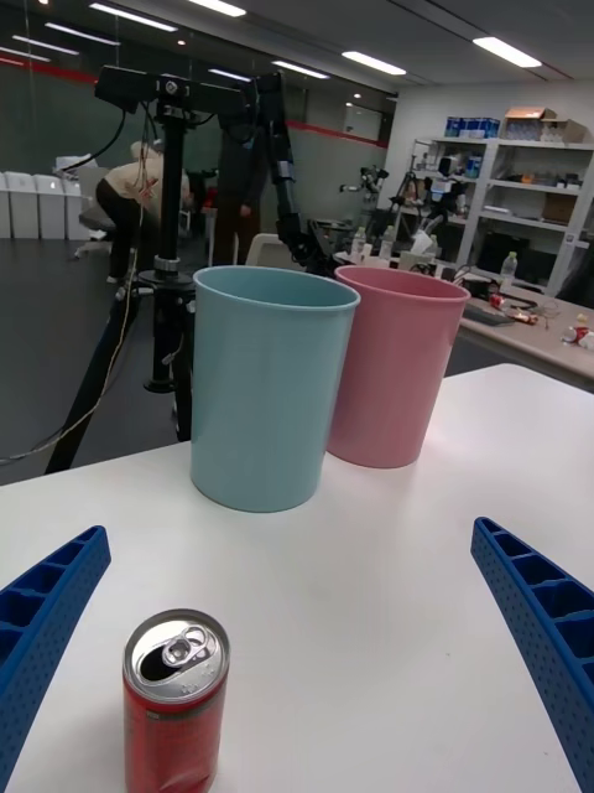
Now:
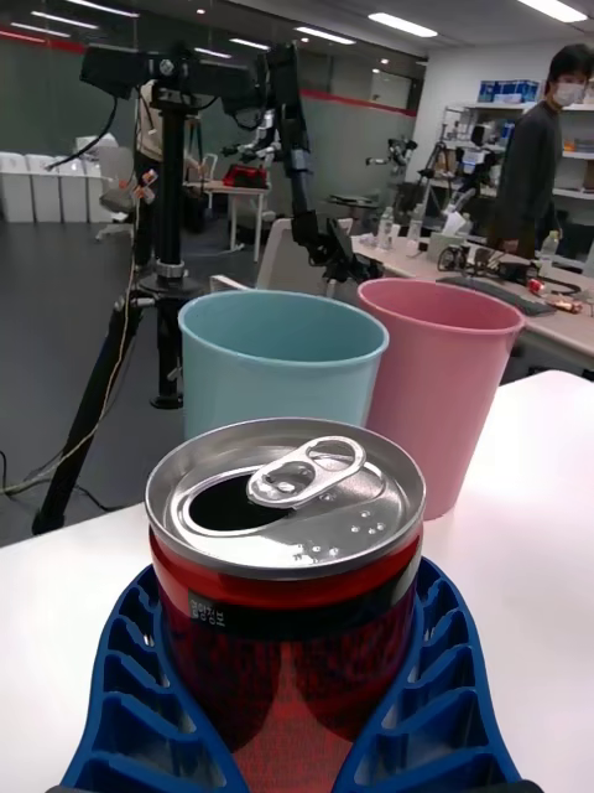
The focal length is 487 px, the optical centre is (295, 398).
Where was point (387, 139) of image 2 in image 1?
[360, 168]
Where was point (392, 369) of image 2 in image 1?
[364, 333]
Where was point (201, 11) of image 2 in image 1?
[181, 43]
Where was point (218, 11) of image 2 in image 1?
[198, 43]
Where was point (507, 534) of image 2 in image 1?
[461, 479]
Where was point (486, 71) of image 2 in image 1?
[452, 108]
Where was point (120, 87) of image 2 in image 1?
[129, 103]
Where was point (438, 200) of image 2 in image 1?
[408, 226]
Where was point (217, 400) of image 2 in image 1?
[226, 339]
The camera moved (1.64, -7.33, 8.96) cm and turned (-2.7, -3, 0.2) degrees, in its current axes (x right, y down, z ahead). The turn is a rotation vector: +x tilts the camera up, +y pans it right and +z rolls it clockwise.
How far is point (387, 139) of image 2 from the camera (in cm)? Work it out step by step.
Same point in image 1: (360, 168)
Lens distortion: small
Without the rotation = (360, 168) rotated by (2.7, 3, -0.2) degrees = (387, 137)
Parallax in y = 137 - 139 = -2 px, too small to triangulate
Depth by eye ≈ 728.8 cm
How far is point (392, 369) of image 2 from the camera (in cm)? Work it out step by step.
Same point in image 1: (364, 333)
Lens distortion: small
Without the rotation = (364, 333) rotated by (2.7, 3, -0.2) degrees = (391, 308)
Parallax in y = 308 - 369 = -61 px
Pixels from centre = 308 - 398 = -90 px
Depth = (focal length · move down - pixels from centre · move ahead) / parallax = (487 · (-7.33) - (-90) · 8.96) / (-61) = (-3569.71 - (-806.4)) / (-61) = -2763.31 / (-61) = 45.3 cm
